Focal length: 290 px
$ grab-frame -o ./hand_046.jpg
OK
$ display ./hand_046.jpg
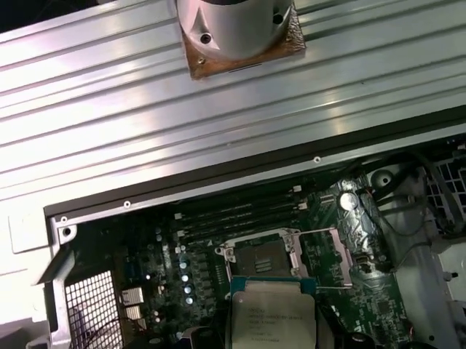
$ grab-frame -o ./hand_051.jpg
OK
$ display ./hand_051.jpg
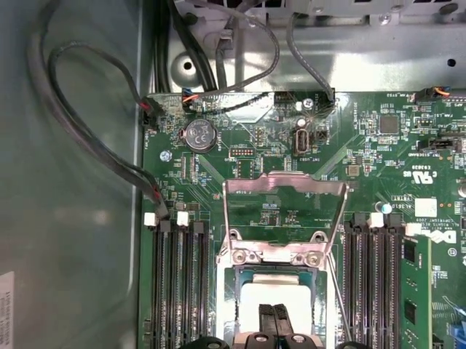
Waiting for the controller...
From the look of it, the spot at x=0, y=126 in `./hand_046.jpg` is 27.9 cm from the camera.
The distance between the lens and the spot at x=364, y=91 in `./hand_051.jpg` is 19.7 cm.
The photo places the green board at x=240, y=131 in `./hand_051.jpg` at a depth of 18.5 cm.
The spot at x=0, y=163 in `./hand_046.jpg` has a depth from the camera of 27.5 cm.
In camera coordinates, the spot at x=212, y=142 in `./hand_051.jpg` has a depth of 18.1 cm.
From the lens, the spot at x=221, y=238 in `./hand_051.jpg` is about 18.4 cm away.
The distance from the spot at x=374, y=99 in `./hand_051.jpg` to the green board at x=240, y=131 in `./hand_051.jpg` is 8.7 cm.
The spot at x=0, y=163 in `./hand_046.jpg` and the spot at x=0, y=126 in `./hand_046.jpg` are 3.7 cm apart.
